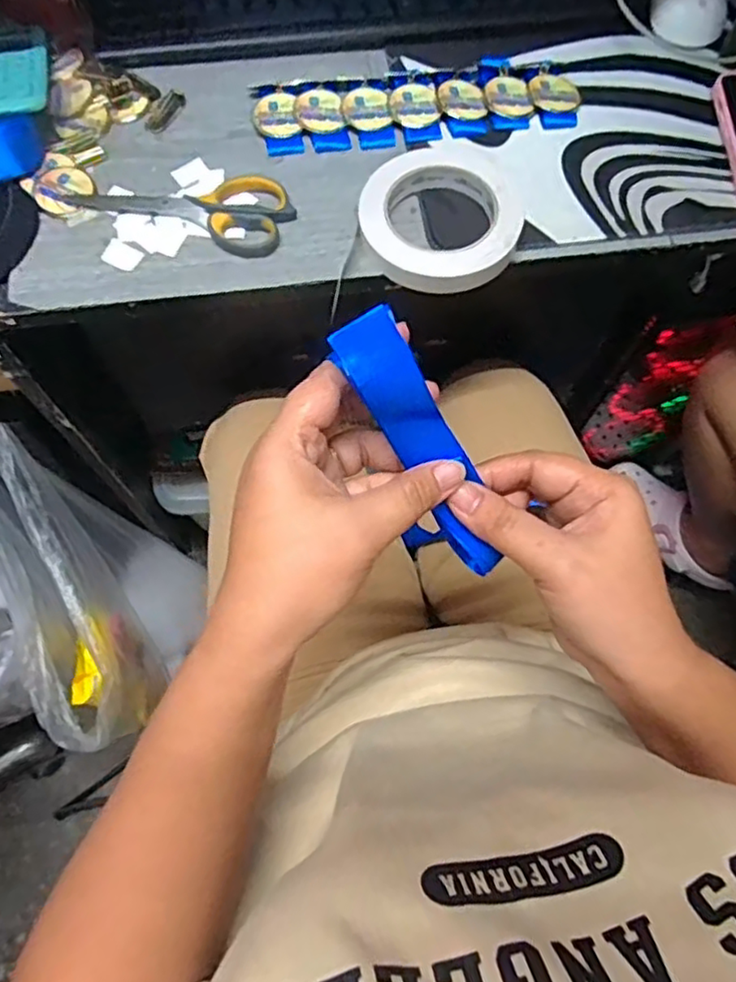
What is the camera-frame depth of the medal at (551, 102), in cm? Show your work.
Edges: (545, 67), (545, 129)
Real span parallel to the image plane ≈ 5.0 cm
Span in pixels = 129 - 67 = 62 px
Focal length ≈ 650 px
Depth = focal length * real span / span in pixels = 650 * 5.0 / 62 = 52.4 cm
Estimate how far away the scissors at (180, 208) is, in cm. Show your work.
Edges: (54, 196), (289, 196)
Real span parallel to the image plane ≈ 17.0 cm
Span in pixels = 289 - 54 = 235 px
Depth = focal length * real span / span in pixels = 650 * 17.0 / 235 = 47.0 cm
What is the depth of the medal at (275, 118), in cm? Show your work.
Edges: (269, 87), (283, 156)
Real span parallel to the image plane ≈ 5.6 cm
Span in pixels = sqrt((283 - 269)^2 + (156 - 87)^2) = 70 px
Depth = focal length * real span / span in pixels = 650 * 5.6 / 70 = 52.0 cm
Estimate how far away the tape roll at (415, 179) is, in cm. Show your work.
Edges: (358, 220), (525, 220)
Real span parallel to the image plane ≈ 11.9 cm
Span in pixels = 525 - 358 = 167 px
Depth = focal length * real span / span in pixels = 650 * 11.9 / 167 = 46.3 cm
